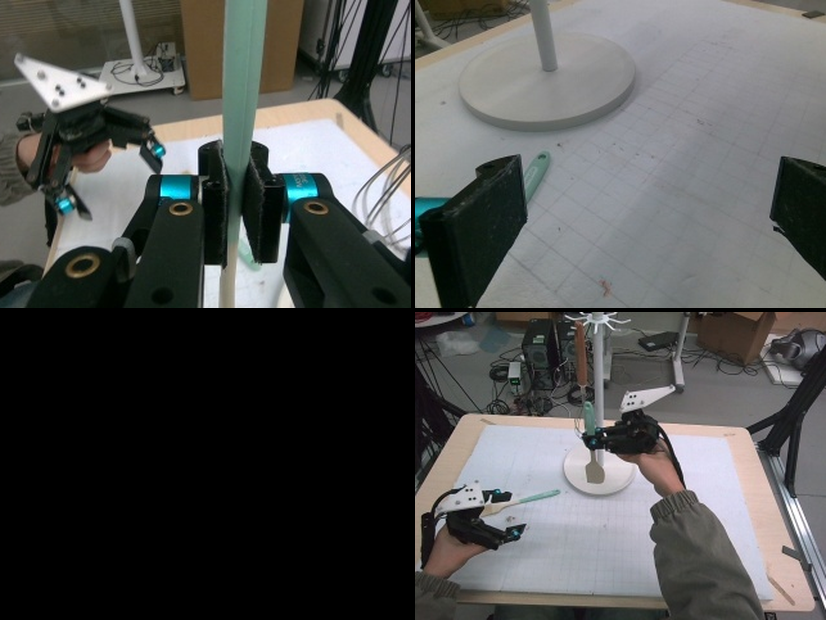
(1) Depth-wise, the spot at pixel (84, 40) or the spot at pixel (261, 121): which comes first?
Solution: spot at pixel (261, 121)
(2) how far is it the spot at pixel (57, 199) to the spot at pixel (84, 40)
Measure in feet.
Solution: 7.9
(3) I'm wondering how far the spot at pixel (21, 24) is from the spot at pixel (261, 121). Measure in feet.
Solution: 7.8
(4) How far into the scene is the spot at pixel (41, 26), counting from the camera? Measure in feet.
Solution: 7.1
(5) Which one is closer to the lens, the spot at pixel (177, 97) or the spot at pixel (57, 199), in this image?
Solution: spot at pixel (57, 199)
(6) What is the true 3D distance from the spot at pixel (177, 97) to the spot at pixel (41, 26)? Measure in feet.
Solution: 4.1
